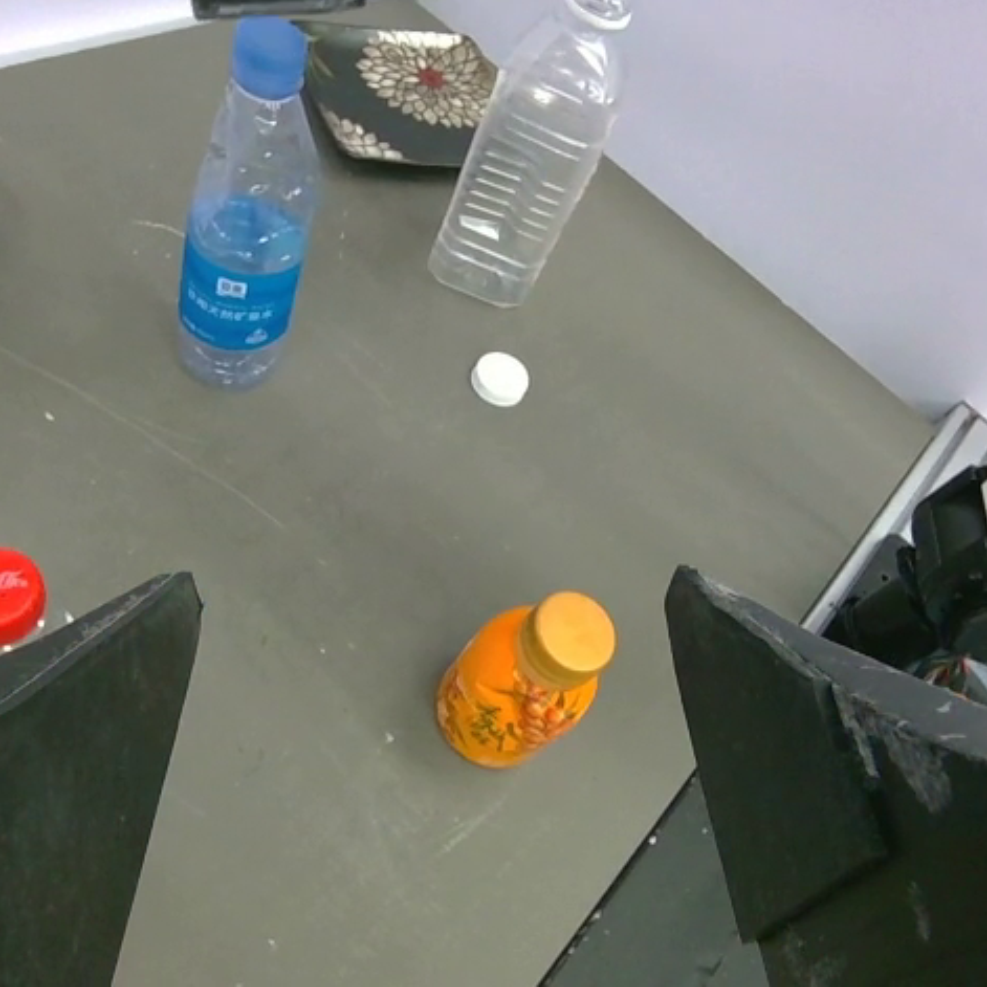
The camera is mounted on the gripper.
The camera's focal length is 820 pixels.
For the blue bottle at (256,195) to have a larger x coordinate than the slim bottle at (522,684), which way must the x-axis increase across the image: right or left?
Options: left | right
left
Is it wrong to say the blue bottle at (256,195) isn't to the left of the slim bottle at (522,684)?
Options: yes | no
yes
